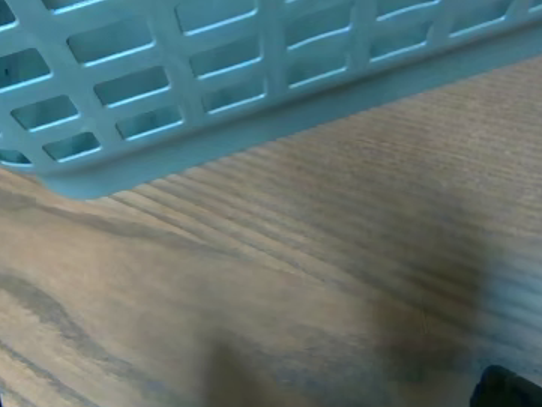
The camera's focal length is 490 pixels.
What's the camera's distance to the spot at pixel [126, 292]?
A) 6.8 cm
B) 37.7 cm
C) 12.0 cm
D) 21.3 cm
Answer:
D
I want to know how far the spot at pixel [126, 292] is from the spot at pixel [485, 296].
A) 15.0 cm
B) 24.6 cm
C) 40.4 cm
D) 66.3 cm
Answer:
A
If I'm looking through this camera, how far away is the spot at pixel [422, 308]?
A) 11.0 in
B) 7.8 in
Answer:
B
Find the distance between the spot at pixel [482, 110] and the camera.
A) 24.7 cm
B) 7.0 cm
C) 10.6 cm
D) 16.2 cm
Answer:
A
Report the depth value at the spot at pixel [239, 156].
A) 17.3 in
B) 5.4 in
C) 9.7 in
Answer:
C
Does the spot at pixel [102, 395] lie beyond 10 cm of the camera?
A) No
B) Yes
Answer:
B
